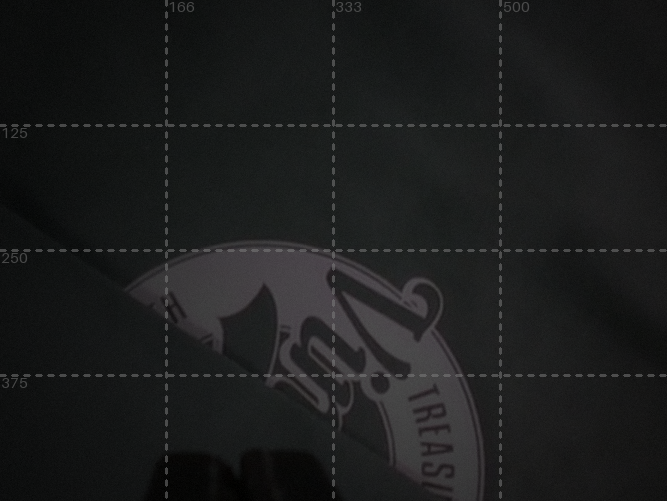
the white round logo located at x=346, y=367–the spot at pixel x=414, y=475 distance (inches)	0.9
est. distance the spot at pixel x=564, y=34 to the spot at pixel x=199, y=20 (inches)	3.0
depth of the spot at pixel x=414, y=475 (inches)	10.5
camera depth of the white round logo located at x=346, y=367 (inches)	10.7
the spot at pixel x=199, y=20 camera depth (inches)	11.4
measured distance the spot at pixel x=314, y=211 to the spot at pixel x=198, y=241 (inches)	0.9
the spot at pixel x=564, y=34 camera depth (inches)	11.7
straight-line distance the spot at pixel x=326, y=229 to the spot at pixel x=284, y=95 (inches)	1.2
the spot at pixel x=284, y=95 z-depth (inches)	11.3
